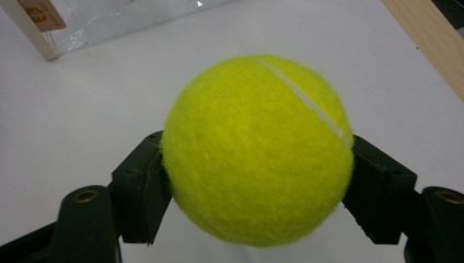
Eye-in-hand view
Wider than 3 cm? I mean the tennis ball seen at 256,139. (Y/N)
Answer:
Y
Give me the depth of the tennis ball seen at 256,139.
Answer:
62 mm
